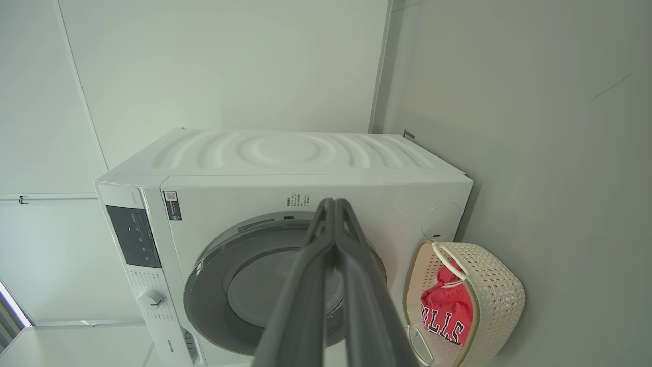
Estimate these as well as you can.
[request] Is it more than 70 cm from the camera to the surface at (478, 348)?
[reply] no
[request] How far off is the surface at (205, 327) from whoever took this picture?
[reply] I'd estimate 60.1 cm.
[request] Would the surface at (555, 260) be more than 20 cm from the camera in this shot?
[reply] yes
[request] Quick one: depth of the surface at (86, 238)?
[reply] Somewhere near 112.4 cm.
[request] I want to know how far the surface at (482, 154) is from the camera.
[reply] 57.5 cm or so.
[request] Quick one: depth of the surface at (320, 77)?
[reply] I'd estimate 99.2 cm.
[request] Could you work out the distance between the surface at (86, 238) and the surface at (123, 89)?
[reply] The distance is about 71.7 cm.
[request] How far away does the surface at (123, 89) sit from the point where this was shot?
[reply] I'd say 93.3 cm.
